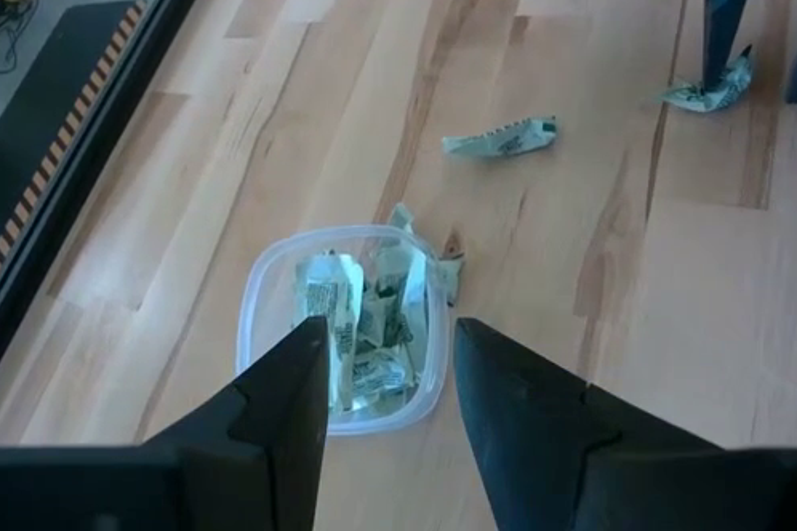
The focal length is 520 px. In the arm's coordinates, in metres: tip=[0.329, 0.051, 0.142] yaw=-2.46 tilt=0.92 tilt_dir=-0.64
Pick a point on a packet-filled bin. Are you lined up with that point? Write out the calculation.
Packet-filled bin: pixel (344, 333)
Going straight down, the gripper lands at: (469, 446)
Error right in the image ≈ -0.039 m
Error up in the image ≈ 0.036 m
Image right, in the arm's axes = (cos(yaw), sin(yaw)) = (cos(-2.46), sin(-2.46)) = (-0.777, -0.630)
Image up, in the arm's axes = (-sin(yaw), cos(yaw)) = (0.630, -0.777)
Move = error right · image right + error up · image up = -0.039 · (-0.777, -0.630) + 0.036 · (0.630, -0.777) = (0.053, -0.003) m
Goal = tip + move = (0.329, 0.051) + (0.053, -0.003) = (0.382, 0.048) m
Length of the move = √(0.053² + (-0.003)²) = 0.053 m
Lined up (within 0.02 m)? 0.053 ≥ 0.02, so no
